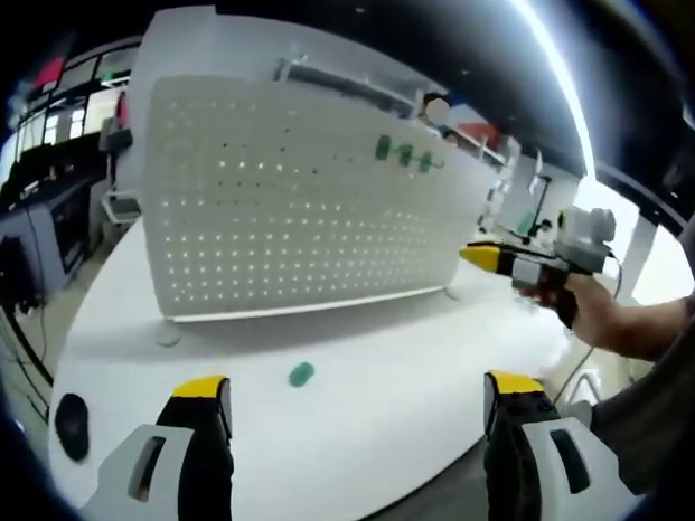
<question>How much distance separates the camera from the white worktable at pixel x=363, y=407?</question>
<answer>28.8 cm</answer>
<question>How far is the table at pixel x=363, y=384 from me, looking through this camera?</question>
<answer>32.6 cm</answer>
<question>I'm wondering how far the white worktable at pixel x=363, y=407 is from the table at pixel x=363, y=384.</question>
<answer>4.3 cm</answer>
